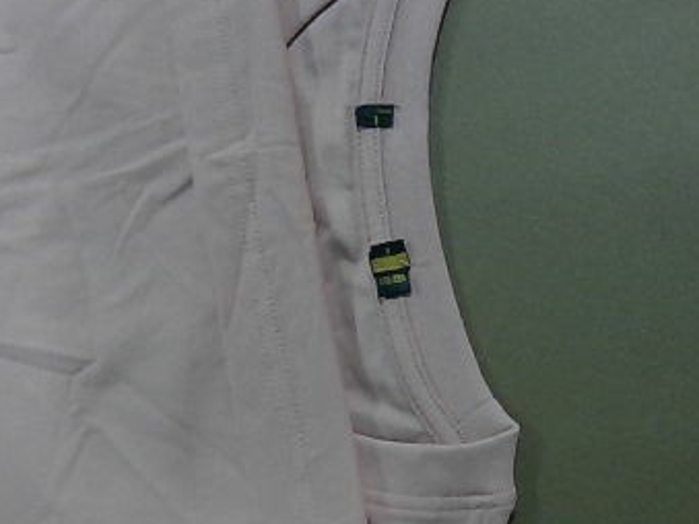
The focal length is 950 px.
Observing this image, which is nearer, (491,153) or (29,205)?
(491,153)

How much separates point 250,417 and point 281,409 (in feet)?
0.037

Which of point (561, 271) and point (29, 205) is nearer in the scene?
point (561, 271)

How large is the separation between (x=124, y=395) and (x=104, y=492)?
0.110 feet

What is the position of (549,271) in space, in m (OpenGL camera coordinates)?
(0.062, -0.003, -0.292)

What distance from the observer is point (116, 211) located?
0.332m

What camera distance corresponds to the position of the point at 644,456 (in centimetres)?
27.7

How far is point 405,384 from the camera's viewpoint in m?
0.298

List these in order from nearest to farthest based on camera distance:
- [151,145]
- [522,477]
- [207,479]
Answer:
1. [522,477]
2. [207,479]
3. [151,145]

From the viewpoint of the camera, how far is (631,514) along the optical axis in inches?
10.85

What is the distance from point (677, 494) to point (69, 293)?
21.0 centimetres

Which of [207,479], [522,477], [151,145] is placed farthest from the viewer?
[151,145]

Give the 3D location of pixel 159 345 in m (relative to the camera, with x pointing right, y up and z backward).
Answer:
(-0.064, -0.028, -0.321)

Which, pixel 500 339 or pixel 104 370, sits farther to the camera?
pixel 104 370

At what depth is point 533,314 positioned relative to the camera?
0.292m

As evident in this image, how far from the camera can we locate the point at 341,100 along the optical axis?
31.6cm

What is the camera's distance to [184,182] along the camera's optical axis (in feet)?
1.070

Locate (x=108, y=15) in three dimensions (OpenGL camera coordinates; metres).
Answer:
(-0.084, 0.085, -0.342)

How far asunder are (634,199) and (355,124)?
0.091 m

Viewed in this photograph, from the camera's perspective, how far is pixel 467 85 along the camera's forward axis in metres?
0.307

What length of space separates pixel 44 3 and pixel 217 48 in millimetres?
73

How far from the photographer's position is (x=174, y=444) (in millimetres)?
315

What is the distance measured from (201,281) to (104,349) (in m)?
0.042
